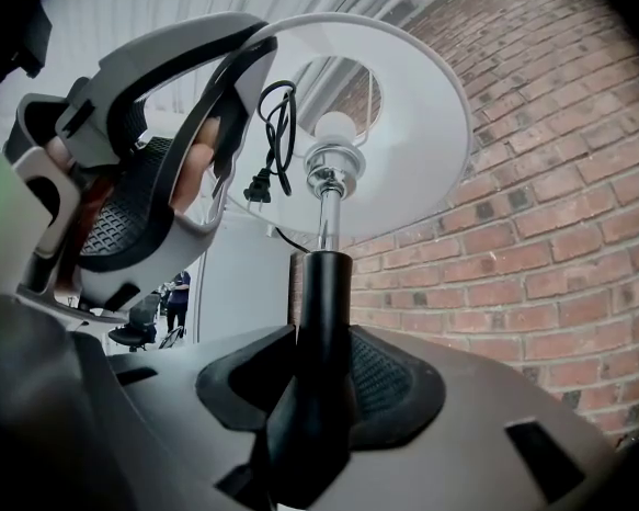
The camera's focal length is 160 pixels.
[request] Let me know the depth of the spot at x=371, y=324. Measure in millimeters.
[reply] about 521 millimeters
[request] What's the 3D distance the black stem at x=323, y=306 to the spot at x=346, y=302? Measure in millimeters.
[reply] about 16 millimeters
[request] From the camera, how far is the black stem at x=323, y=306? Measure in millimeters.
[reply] about 100 millimeters
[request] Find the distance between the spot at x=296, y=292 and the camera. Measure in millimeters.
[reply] about 1026 millimeters
